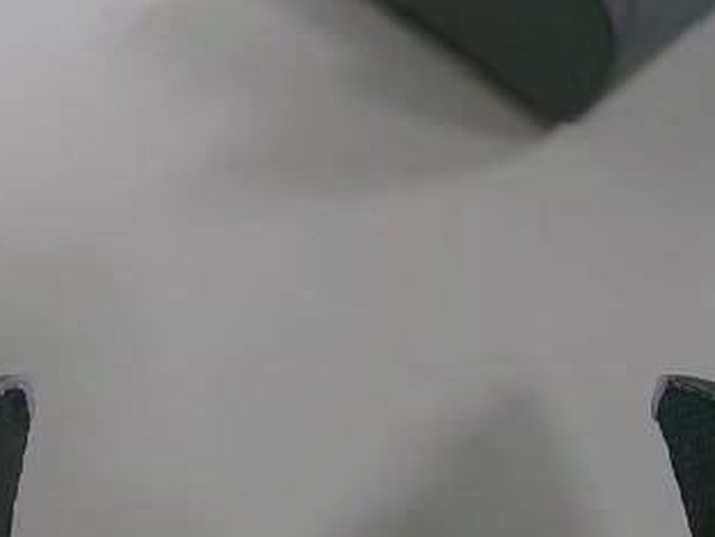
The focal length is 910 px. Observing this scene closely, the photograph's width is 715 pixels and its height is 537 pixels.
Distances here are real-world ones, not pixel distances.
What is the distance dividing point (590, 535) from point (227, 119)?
3.32 inches

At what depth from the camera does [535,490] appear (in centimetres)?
11.5

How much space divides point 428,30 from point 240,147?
41mm

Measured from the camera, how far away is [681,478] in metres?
0.098

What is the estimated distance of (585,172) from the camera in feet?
0.488

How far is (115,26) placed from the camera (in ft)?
0.519

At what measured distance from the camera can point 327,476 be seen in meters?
0.114

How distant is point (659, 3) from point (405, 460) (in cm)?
7.9

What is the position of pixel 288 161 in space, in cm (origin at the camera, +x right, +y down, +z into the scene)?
(-1.1, -1.7, 14.6)

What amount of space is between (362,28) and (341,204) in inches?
1.52

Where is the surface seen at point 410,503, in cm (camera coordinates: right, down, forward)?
(0.6, 2.9, 11.3)

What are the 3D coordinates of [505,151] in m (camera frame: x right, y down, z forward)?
(0.023, -0.018, 0.150)

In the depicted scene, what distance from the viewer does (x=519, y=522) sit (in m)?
0.112

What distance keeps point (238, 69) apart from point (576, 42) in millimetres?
54

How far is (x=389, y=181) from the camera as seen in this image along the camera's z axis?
5.70 inches

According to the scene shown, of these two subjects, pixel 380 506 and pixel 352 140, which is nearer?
pixel 380 506

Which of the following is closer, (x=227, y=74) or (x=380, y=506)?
(x=380, y=506)

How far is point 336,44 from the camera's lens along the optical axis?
160 mm

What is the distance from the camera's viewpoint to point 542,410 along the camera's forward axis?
121mm
